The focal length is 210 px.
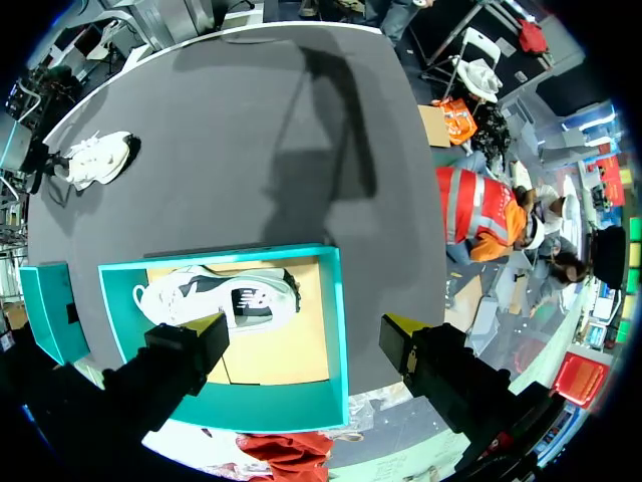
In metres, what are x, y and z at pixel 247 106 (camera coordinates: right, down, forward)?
(-0.137, -0.274, 0.359)

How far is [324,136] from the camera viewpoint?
1.238 feet

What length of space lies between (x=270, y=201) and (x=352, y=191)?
0.498ft

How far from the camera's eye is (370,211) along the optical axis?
389mm

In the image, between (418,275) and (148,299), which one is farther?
(418,275)

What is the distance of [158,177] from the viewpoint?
34.1 cm

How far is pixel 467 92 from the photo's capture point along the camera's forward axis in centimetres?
114.5

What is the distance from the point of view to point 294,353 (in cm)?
36.8

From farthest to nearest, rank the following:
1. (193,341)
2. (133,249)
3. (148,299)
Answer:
(133,249) → (148,299) → (193,341)

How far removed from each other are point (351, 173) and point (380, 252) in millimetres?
160

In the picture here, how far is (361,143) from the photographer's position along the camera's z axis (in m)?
0.39

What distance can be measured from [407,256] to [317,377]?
12.17 inches

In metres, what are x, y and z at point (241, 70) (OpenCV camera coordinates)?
(-0.169, -0.393, 0.354)

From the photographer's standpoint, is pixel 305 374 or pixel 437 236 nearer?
pixel 305 374

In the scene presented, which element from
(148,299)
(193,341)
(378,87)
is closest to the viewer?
(193,341)

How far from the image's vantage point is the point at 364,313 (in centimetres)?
39.1

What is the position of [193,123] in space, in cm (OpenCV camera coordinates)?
(-25.6, -24.9, 34.7)

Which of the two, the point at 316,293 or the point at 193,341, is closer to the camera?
the point at 193,341

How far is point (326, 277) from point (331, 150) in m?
0.24

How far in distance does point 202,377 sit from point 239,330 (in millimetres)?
223

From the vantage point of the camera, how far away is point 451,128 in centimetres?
120.1

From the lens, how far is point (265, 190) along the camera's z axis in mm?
367

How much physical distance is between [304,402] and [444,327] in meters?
0.36
